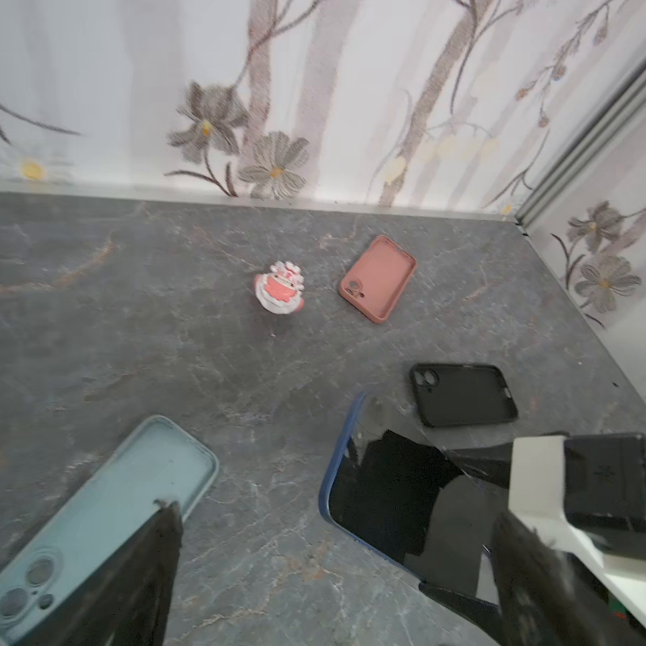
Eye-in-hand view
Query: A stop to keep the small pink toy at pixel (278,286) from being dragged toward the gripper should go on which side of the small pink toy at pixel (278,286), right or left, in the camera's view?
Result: right
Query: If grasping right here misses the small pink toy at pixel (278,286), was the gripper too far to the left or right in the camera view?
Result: right
